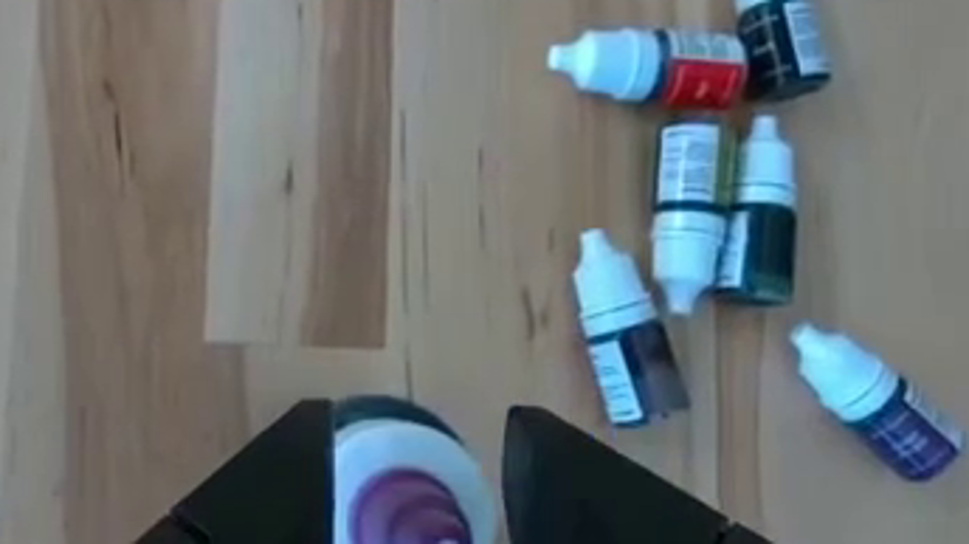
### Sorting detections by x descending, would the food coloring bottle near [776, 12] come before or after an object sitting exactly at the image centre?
before

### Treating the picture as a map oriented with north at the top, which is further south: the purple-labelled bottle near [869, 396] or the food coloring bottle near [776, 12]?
the purple-labelled bottle

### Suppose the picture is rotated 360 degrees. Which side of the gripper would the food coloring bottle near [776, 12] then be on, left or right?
right

